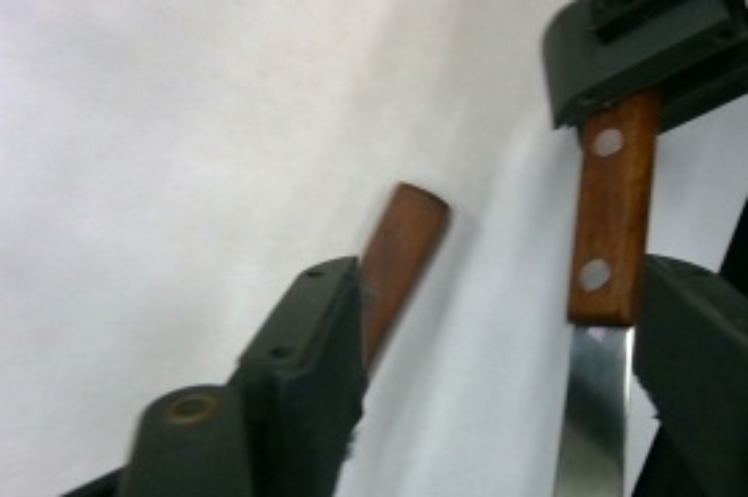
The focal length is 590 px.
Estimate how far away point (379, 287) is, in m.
0.154
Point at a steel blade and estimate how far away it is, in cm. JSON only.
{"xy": [595, 447], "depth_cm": 9.6}
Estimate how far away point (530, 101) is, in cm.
17.0
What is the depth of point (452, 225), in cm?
16.6
